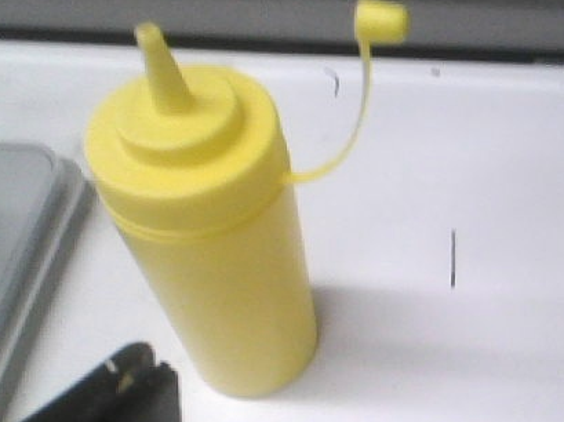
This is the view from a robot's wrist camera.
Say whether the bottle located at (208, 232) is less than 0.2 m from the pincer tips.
yes
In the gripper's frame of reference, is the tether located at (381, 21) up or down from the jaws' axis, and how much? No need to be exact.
up by 5 cm
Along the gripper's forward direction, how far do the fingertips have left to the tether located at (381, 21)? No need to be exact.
7 cm
